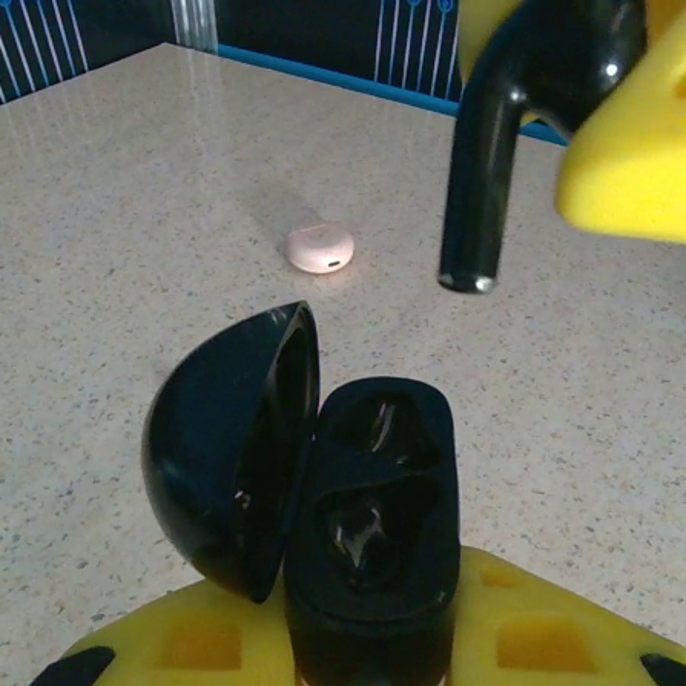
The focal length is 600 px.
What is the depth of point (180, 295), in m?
0.395
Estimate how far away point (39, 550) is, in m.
0.263
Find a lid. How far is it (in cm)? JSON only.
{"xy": [232, 418], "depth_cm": 6.5}
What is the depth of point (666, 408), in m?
0.351
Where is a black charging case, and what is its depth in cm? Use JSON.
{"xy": [263, 479], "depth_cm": 6.8}
